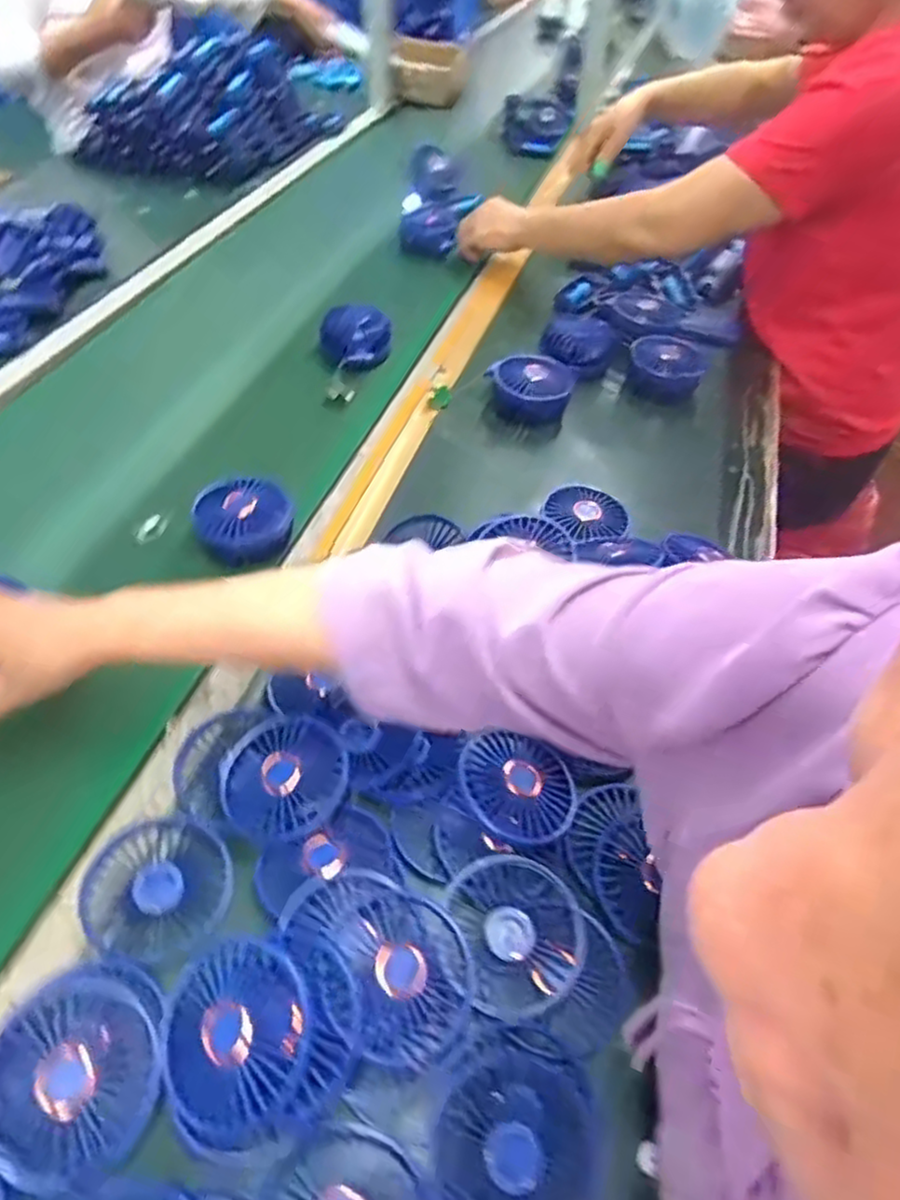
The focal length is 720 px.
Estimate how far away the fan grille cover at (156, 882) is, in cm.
46.6
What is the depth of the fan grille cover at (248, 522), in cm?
67.8
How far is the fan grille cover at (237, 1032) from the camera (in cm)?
37.9
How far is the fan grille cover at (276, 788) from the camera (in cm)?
50.2
